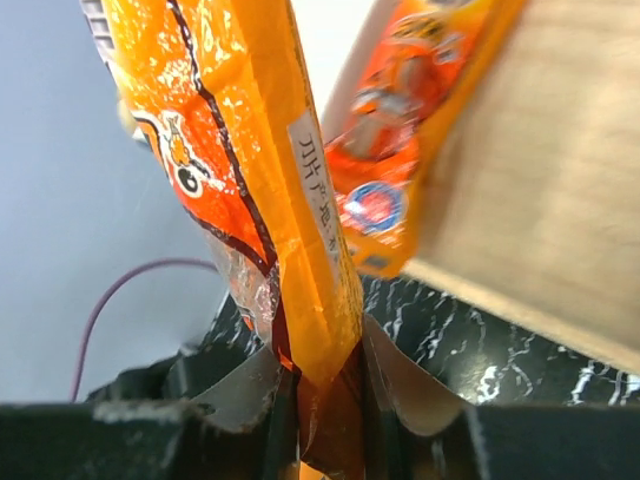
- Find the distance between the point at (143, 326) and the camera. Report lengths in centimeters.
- 89.3 cm
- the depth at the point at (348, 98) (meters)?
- 0.236 m
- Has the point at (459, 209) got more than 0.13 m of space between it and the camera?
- yes
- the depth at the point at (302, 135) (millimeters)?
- 71 mm
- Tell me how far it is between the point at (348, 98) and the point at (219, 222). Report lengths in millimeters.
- 174 mm
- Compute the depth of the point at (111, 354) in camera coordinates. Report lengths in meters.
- 0.866 m
